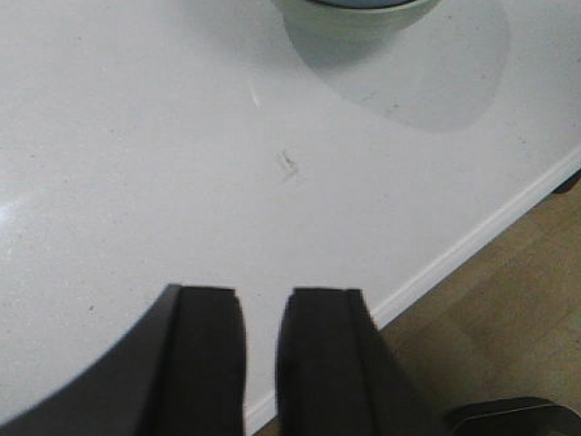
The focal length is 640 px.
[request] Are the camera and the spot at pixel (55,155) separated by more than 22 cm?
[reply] Yes
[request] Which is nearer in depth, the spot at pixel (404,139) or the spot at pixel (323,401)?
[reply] The spot at pixel (323,401)
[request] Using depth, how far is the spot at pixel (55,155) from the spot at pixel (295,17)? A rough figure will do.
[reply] 16 cm
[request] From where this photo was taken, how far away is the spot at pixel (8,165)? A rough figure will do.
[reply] 36 cm
